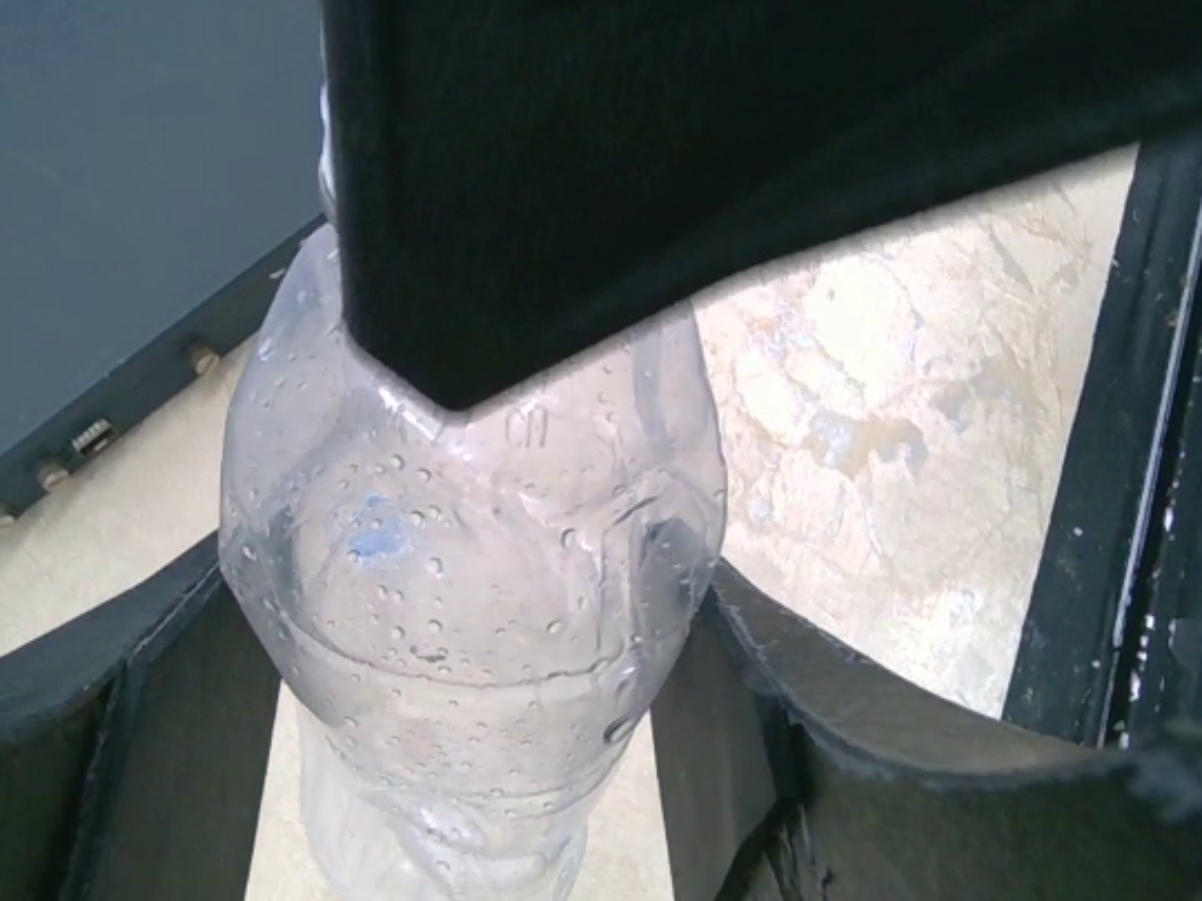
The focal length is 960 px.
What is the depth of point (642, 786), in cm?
32.7
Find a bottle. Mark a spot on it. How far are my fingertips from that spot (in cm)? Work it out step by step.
Where the fingertips would meet: at (470, 530), depth ~ 14.8 cm
Bottle: at (468, 555), depth ~ 9.1 cm
Forward = object depth - fingertip depth = 9.1 - 14.8 = -5.7 cm
Right of the fingertips ~ 0.3 cm
Down from the fingertips ~ -0.7 cm
Straight-line distance = sqrt(forward**2 + right**2 + down**2) = sqrt((-5.7)**2 + 0.3**2 + (-0.7)**2) = 5.8 cm
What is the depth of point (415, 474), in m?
0.09
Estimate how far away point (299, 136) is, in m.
0.39
